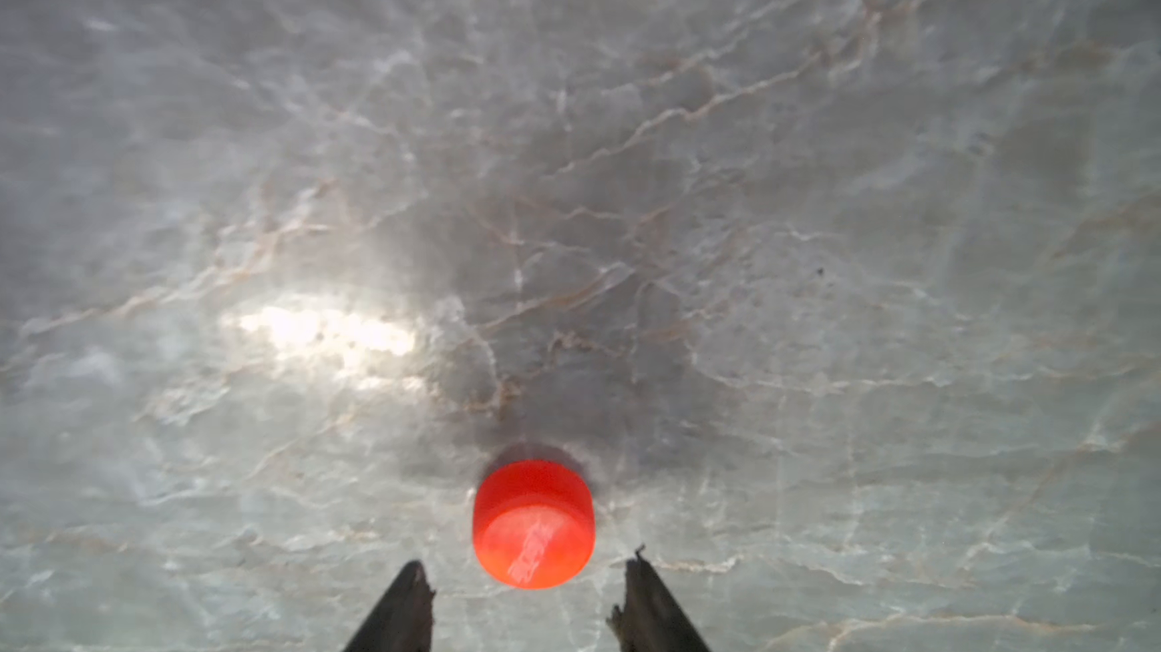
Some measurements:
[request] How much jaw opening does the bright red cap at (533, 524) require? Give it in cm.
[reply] 3 centimetres.
